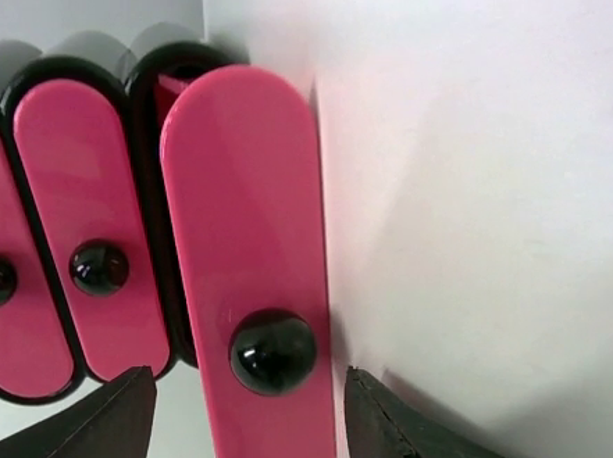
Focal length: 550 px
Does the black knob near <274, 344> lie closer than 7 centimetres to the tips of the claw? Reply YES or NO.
YES
